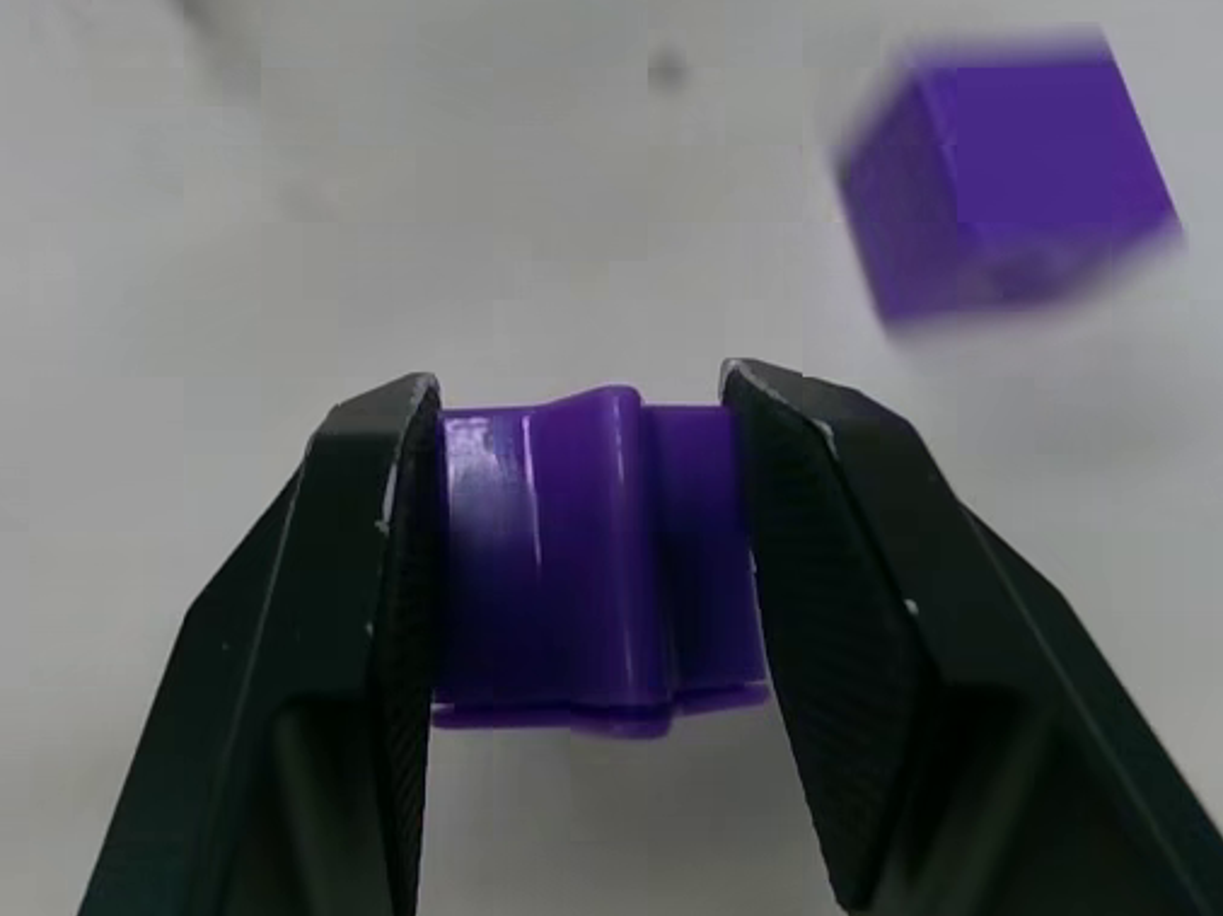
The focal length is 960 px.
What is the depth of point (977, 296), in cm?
12.7
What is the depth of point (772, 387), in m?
0.086
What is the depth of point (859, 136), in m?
0.137
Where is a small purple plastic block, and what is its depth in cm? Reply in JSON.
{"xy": [1001, 187], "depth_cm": 11.5}
